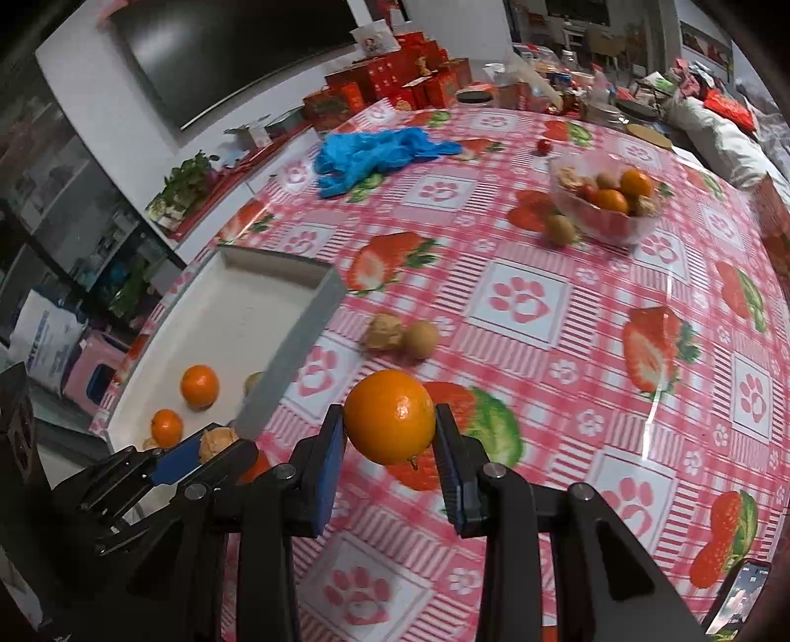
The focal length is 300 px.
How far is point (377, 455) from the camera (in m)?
0.101
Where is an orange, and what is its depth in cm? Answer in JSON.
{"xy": [388, 411], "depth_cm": 9.8}
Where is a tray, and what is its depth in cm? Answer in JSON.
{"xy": [253, 310], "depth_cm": 29.2}
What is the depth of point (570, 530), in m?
0.055
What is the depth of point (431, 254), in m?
0.267
